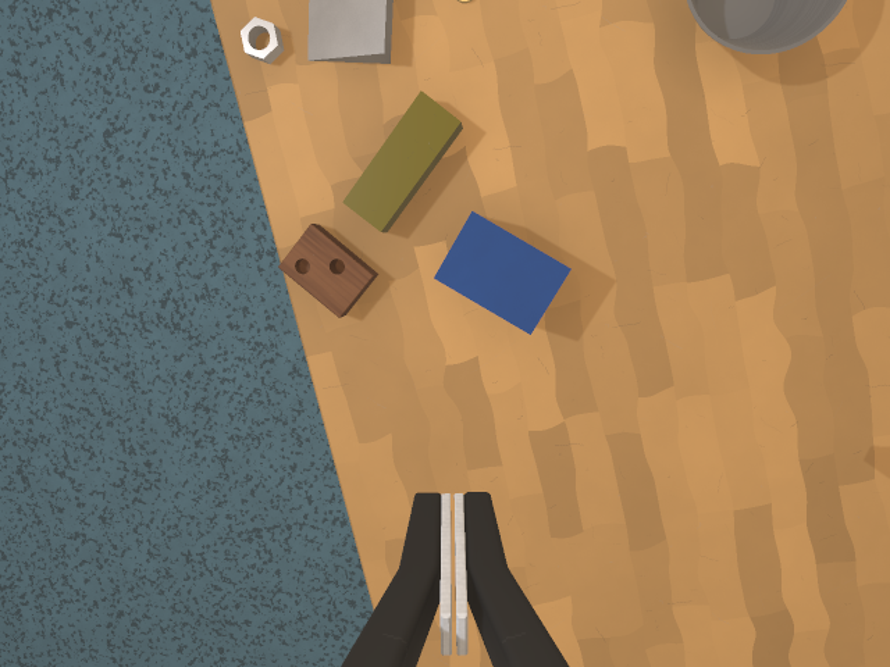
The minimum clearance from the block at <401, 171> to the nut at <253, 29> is 11 cm.
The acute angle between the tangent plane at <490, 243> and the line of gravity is 90°.
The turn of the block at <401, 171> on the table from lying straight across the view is 53°.
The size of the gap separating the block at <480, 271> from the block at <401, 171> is 5 cm.
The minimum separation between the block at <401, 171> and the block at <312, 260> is 3 cm.
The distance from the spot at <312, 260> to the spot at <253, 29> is 17 cm.
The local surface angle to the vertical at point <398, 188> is 90°.
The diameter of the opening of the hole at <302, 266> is 1 cm.
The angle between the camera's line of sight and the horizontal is 80°.
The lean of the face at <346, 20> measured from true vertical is 68°.
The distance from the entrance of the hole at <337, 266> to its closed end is 2 cm.
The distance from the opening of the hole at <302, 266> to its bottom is 1 cm.
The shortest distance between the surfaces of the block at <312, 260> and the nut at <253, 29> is 12 cm.
